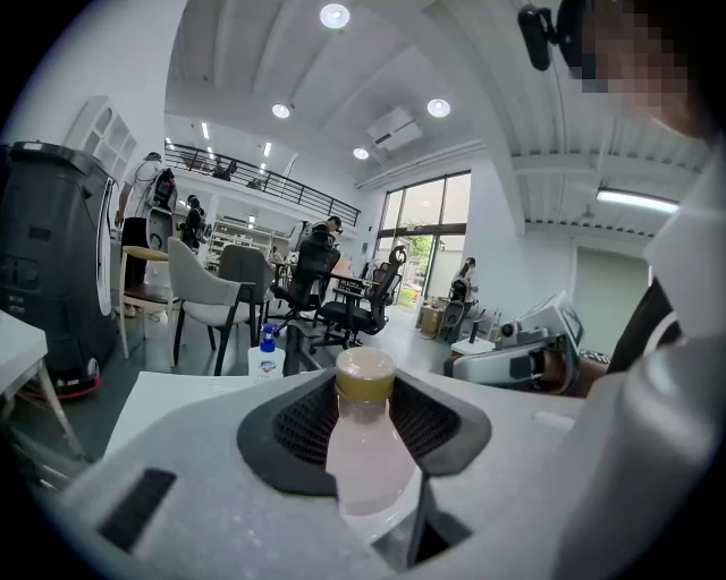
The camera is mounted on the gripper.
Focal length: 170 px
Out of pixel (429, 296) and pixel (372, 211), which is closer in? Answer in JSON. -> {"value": "pixel (429, 296)"}
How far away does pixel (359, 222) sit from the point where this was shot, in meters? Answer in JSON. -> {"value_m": 7.30}
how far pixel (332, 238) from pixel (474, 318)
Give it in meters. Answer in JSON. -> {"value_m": 3.14}
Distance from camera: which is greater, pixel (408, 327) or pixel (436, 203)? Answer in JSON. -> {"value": "pixel (436, 203)"}
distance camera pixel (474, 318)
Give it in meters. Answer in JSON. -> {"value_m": 3.10}
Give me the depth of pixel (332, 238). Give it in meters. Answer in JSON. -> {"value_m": 1.77}
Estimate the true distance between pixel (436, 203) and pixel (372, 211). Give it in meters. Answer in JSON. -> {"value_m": 2.82}
